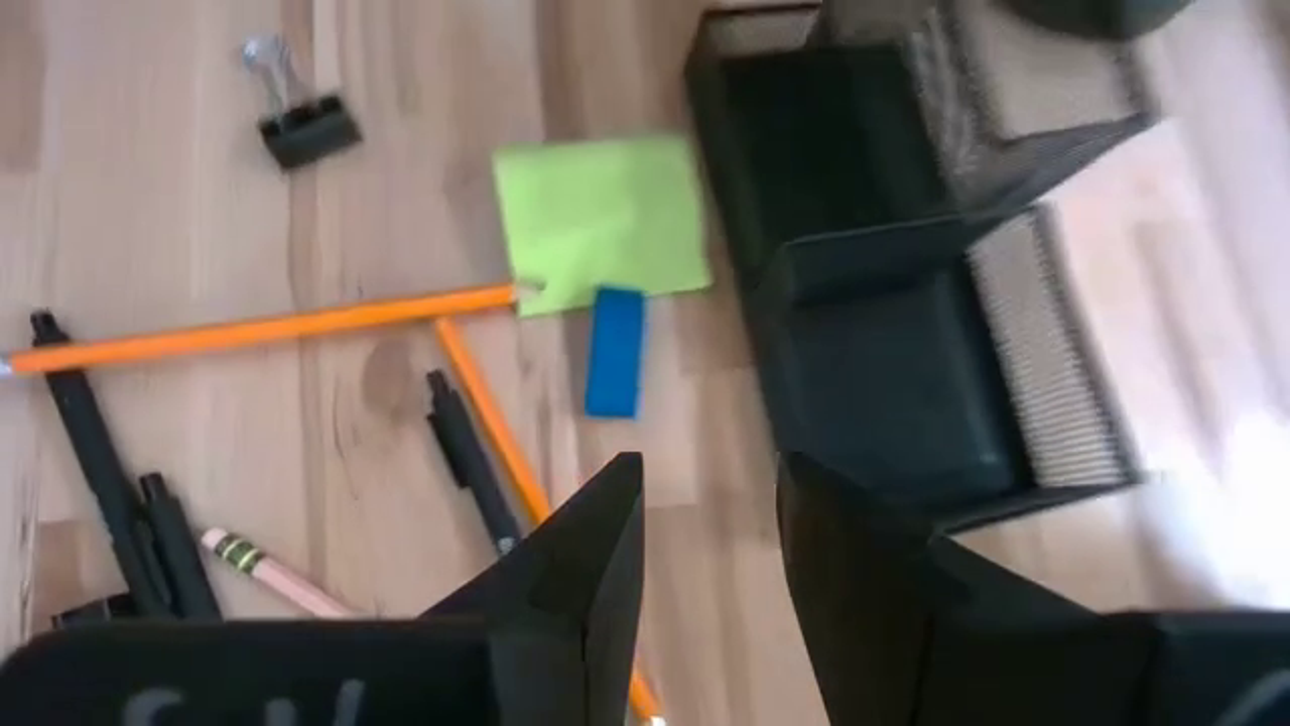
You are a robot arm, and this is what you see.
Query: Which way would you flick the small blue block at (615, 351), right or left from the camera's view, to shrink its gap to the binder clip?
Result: Left.
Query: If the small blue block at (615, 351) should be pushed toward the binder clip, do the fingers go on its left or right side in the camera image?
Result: Right.
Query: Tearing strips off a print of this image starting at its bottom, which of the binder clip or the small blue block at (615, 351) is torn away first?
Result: The small blue block.
